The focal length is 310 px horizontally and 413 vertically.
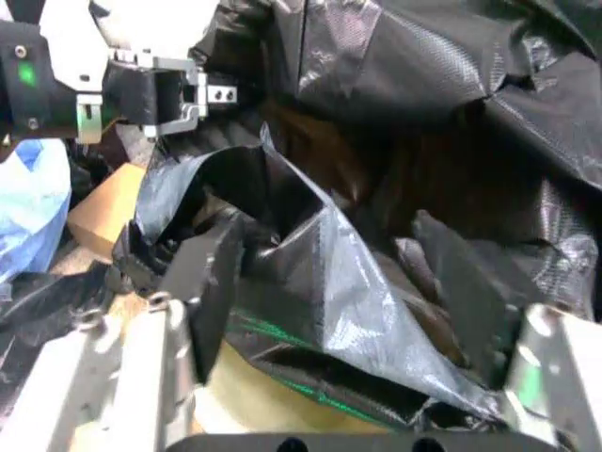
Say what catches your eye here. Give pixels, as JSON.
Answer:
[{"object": "bin", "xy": [255, 395]}]

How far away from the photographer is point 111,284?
610mm

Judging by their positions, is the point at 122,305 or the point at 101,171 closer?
the point at 122,305

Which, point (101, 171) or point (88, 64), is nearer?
point (88, 64)

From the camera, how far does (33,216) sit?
0.561 meters

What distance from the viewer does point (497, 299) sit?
0.079 m

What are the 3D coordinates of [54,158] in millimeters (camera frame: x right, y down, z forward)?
(-466, -99, 584)

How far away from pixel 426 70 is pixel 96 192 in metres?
0.785

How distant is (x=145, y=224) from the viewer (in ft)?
0.639

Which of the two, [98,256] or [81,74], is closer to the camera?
[81,74]

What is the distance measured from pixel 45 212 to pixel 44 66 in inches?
20.21

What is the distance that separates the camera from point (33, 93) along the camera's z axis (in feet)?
0.549

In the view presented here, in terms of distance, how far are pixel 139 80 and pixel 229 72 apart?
0.083 m

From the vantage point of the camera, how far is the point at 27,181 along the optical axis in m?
0.536

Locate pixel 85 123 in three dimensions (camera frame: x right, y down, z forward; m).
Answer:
(-0.130, -0.048, 0.187)

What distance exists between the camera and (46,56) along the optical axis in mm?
167

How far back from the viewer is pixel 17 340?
529mm

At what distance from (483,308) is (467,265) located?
0.012m
